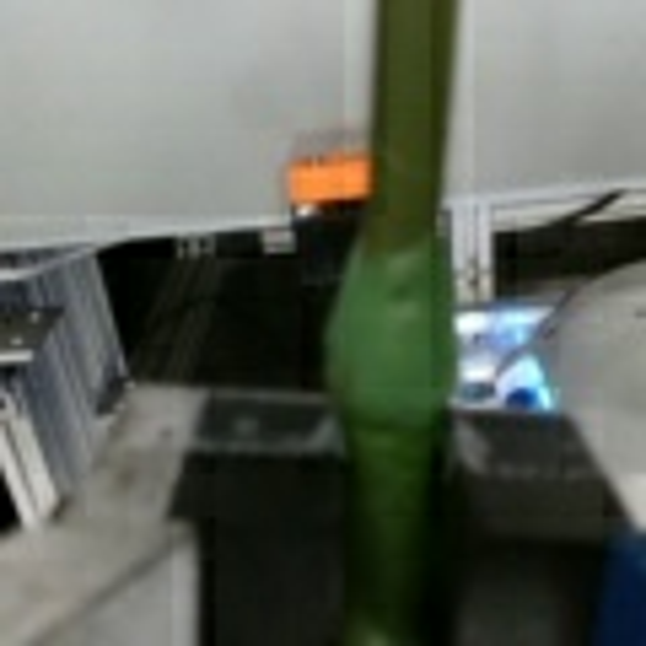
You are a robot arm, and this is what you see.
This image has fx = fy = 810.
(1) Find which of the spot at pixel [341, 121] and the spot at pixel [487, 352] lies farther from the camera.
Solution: the spot at pixel [487, 352]
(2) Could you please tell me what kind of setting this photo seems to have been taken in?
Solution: It seems to be a cluttered indoor space with grey and black surfaces.
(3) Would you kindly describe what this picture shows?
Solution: A blurry close-up shows a green, stem-like object with a bulge partway along it, in front of black and grey items, a small orange object and some pale panels.
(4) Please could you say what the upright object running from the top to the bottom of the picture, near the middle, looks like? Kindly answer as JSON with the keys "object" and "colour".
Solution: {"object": "stem-like rod with a bulge", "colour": "green"}
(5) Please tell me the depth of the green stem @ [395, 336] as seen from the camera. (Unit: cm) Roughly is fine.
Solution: 6 cm
